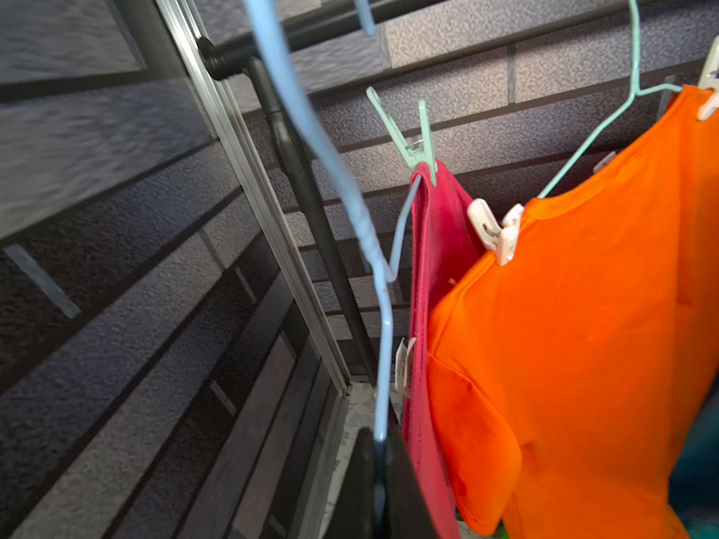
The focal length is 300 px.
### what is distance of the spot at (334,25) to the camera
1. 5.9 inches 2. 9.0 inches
2

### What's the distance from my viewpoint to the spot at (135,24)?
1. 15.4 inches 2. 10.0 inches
1

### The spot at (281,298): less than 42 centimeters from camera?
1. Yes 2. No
2

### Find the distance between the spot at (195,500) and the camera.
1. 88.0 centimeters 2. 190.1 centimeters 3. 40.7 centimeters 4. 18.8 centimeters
3

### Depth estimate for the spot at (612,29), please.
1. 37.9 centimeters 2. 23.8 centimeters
1

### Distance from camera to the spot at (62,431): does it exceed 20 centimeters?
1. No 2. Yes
2

